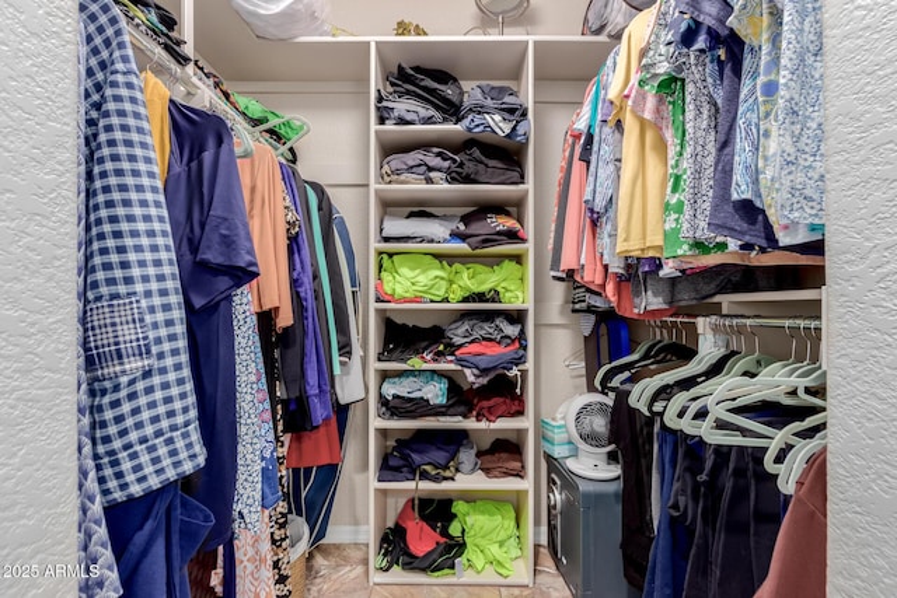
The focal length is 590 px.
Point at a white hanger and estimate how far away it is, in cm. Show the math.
Location: (739, 401)
Edges: (683, 427), (824, 380)
Size in pixels = √((824 - 683)² + (427 - 380)²) = 149 px
True size ≈ 35.0 cm
Distance = focal length × true size / size in pixels = 590 × 35.0 / 149 = 138.6 cm
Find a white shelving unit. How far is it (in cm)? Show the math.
Location: (452, 202)
Edges: (447, 38), (452, 580)
Size in pixels = √((452 - 447)² + (580 - 38)²) = 542 px
True size ≈ 234.3 cm
Distance = focal length × true size / size in pixels = 590 × 234.3 / 542 = 255.0 cm
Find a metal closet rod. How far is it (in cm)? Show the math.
Location: (746, 321)
Edges: (646, 321), (822, 322)
Size in pixels = √((822 - 646)² + (322 - 321)²) = 176 px
True size ≈ 46.8 cm
Distance = focal length × true size / size in pixels = 590 × 46.8 / 176 = 156.9 cm
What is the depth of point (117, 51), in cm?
104.5
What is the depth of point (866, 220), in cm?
74.3
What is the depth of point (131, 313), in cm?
99.1
